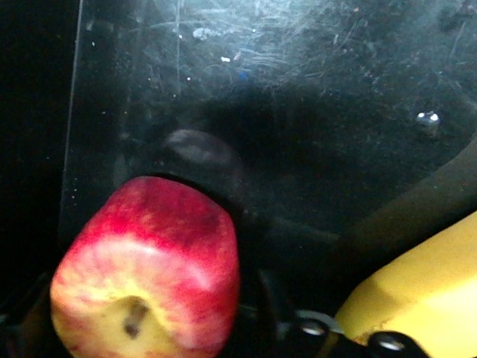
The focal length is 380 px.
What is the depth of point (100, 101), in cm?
16.8
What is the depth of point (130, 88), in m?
0.164
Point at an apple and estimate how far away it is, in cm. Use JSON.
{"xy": [146, 282], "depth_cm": 11.4}
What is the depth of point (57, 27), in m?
0.147
